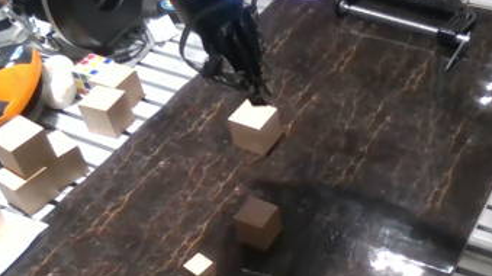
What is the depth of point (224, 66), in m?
0.753
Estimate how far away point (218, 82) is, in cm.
76.8
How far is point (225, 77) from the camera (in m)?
0.754
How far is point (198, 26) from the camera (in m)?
0.730
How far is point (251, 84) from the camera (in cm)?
81.4
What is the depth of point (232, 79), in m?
0.767
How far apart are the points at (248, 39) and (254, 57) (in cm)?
2.6
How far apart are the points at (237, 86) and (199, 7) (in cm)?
10.3
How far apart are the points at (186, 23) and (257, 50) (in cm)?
10.7
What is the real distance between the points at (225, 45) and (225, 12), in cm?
4.3
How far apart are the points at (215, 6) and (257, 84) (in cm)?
12.5
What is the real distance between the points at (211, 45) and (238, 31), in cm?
4.8
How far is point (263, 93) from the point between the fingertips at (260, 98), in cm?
0.7
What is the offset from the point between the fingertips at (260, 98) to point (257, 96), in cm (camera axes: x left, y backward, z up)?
0.1, 1.9, -0.2
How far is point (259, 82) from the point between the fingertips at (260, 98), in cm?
2.2
